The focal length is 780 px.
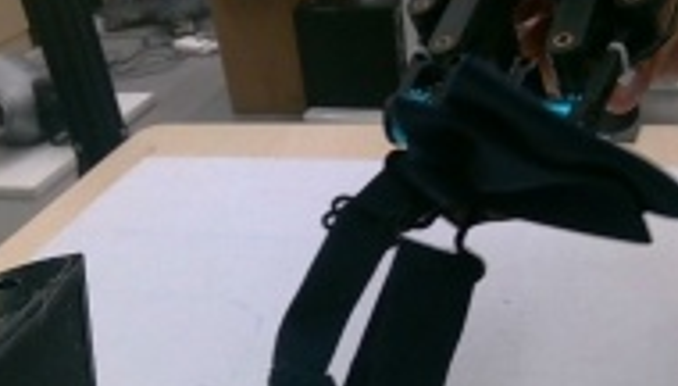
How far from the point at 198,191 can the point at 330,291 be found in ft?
1.347

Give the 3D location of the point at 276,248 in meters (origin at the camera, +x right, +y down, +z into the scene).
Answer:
(-0.042, 0.037, 0.514)

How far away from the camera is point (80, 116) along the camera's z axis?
1.447m

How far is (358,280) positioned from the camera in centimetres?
20.7

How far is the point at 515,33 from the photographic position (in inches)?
10.40

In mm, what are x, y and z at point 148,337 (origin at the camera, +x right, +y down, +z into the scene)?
(-111, 84, 442)

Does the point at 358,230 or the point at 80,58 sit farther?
the point at 80,58

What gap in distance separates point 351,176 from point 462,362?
23.0 cm

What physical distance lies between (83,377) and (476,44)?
0.611 ft

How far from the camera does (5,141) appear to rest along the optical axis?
2394 millimetres

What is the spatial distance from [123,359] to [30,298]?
0.365m

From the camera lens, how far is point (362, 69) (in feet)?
7.394

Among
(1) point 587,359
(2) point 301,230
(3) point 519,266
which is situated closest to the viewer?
(1) point 587,359

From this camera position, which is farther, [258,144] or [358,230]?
[258,144]

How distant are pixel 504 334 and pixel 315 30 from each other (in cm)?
192.4

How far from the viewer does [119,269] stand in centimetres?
51.3

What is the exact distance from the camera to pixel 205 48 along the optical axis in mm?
3180

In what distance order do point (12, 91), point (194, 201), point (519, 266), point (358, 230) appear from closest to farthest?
point (358, 230), point (519, 266), point (194, 201), point (12, 91)

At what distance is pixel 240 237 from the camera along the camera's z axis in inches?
20.95

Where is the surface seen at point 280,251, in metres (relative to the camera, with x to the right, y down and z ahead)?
(-0.039, 0.039, 0.510)

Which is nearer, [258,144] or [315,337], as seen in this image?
[315,337]

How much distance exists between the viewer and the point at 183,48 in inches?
127.37

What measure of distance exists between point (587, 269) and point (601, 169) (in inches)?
13.35
